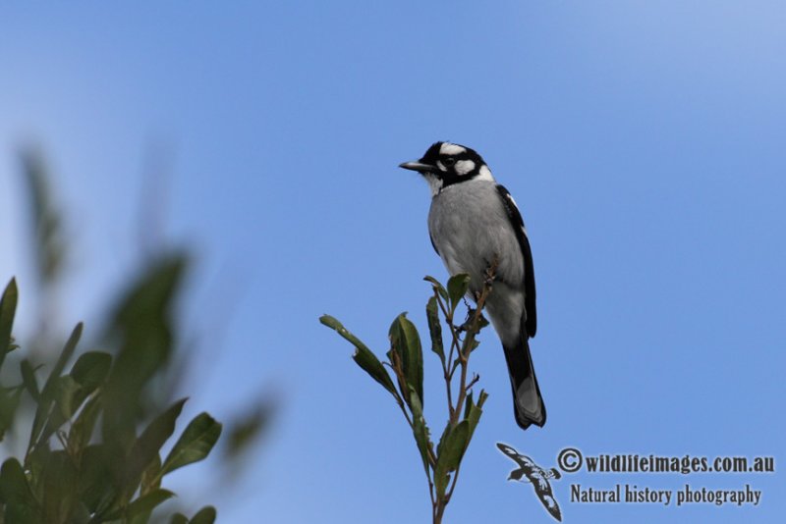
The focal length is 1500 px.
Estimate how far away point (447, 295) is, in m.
0.465
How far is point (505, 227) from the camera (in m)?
0.697
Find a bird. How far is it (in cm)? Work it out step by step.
Location: (474, 250)
Endpoints: (444, 142), (544, 423)
Size in the image = √((544 − 444)² + (423 − 142)²) = 298 px
True size ≈ 14.0 cm
Depth = focal length × true size / size in the image = 1500 × 14.0 / 298 = 70.5 cm
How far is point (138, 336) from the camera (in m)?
0.299
